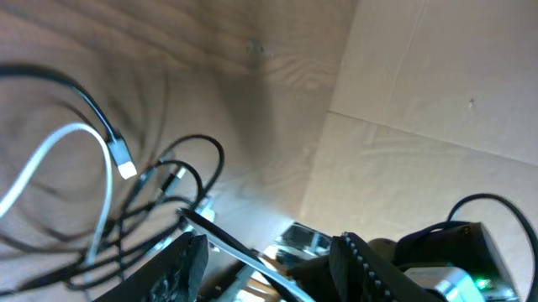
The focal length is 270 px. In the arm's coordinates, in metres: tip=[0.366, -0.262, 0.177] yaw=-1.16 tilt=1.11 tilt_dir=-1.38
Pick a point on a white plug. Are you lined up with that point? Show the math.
White plug: pixel (126, 168)
Spot straight below the gripper: left of the image
Error right in the image ≈ 0.062 m
Error up in the image ≈ -0.085 m
Image right, in the arm's axes = (cos(yaw), sin(yaw)) = (cos(-1.16), sin(-1.16)) = (0.399, -0.917)
Image up, in the arm's axes = (-sin(yaw), cos(yaw)) = (0.917, 0.399)
Move = error right × image right + error up × image up = 0.062 × (0.399, -0.917) + (-0.085) × (0.917, 0.399) = (-0.053, -0.091) m
Goal = tip + move = (0.366, -0.262) + (-0.053, -0.091) = (0.313, -0.353) m
Length of the move = √((-0.053)² + (-0.091)²) = 0.105 m
Lined up (within 0.02 m)? 0.105 ≥ 0.02, so no
